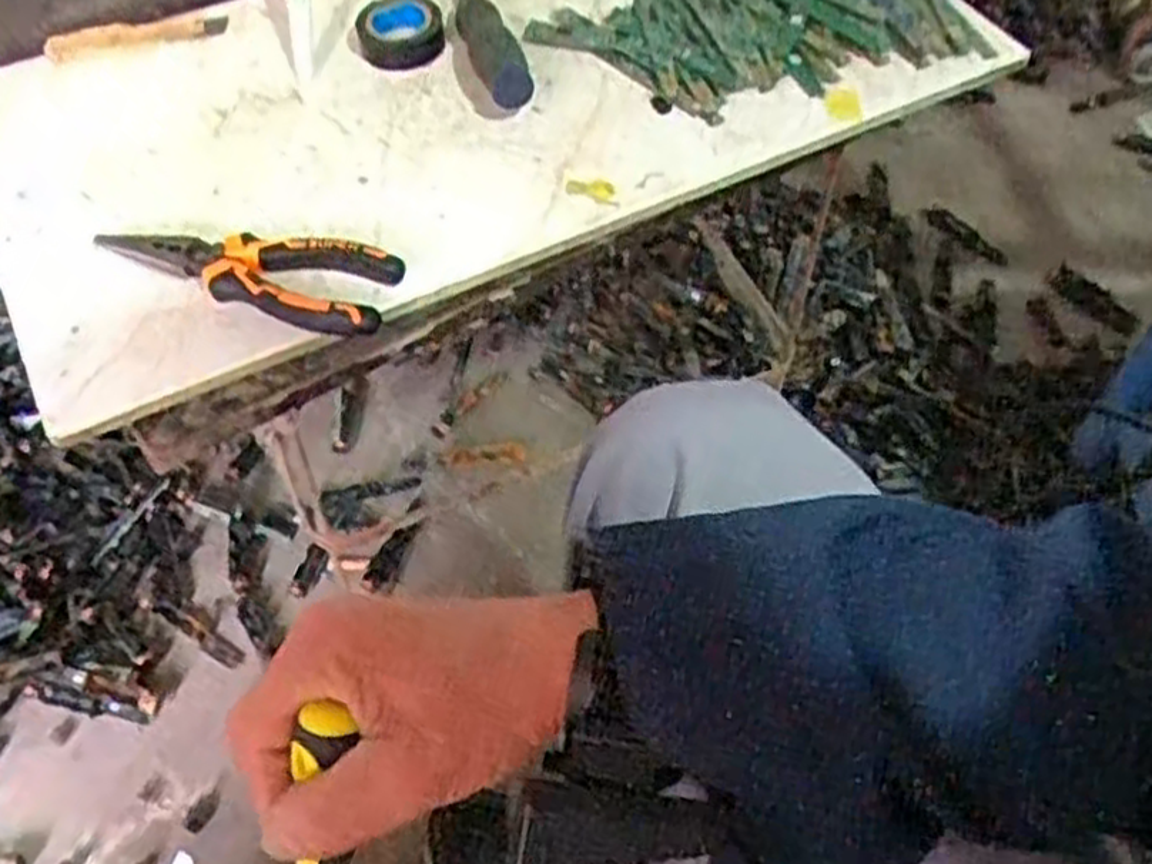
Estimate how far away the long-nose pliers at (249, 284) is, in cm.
53.4
